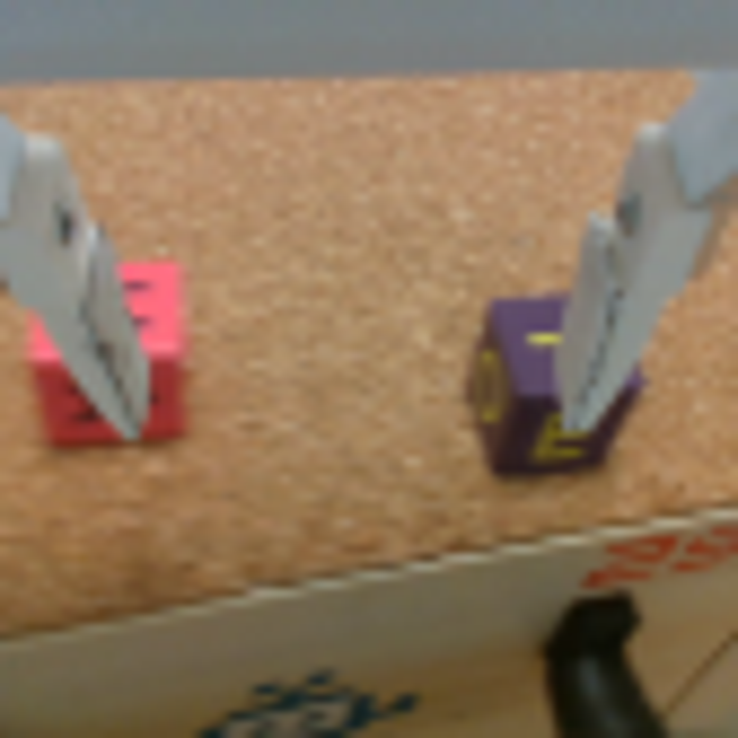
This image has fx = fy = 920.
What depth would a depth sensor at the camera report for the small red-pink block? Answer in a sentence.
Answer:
The depth of the small red-pink block is 235 millimetres.
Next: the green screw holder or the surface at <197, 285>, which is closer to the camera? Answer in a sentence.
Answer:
I don't see a green screw holder.
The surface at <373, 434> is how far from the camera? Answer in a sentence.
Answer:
By my estimate, the surface at <373, 434> is 261 millimetres from the camera.
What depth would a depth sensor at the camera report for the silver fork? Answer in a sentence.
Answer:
I'd need a view that shows the silver fork, and this one doesn't.
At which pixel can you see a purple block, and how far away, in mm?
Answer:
<549, 390>, 233 millimetres
